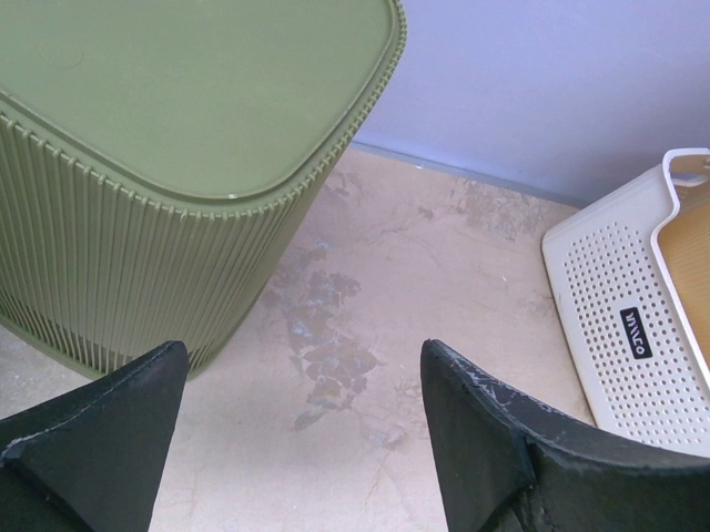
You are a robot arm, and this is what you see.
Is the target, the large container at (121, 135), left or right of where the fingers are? Left.
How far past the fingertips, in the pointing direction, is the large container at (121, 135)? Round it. Approx. 6 centimeters.
